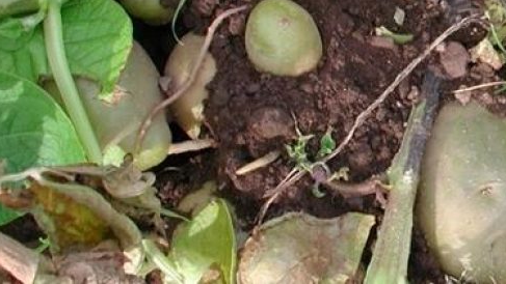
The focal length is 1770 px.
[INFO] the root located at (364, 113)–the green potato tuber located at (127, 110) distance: 0.10 metres.
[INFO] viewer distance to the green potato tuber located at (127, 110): 0.72 metres.
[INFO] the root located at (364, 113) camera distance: 0.73 metres.
